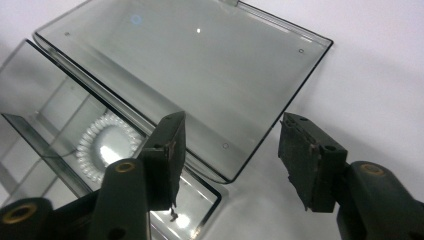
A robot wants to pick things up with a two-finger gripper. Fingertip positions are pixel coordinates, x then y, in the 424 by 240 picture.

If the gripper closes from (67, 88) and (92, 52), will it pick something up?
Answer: Yes

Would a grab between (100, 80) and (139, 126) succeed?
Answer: No

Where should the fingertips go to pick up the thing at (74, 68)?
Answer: [[93, 106], [117, 74]]

